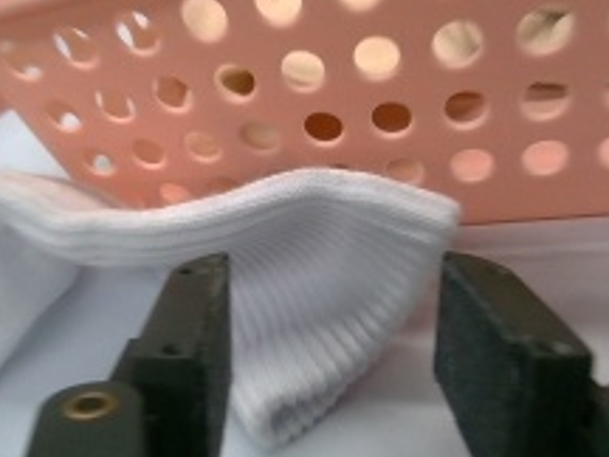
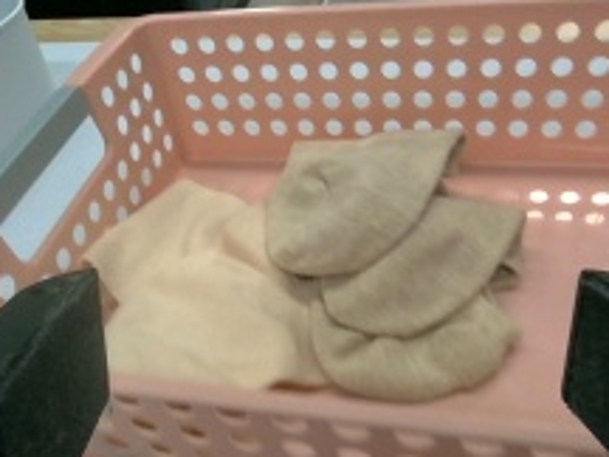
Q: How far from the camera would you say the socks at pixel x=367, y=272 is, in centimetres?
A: 23.5
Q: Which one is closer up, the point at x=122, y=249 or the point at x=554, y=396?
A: point at x=554, y=396
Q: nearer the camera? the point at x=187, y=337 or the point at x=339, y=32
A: point at x=187, y=337
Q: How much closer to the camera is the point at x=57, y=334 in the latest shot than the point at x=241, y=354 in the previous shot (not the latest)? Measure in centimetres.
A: 4.8
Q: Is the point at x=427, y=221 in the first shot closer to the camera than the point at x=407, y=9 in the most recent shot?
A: yep
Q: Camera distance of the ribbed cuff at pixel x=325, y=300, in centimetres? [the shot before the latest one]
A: 11.7
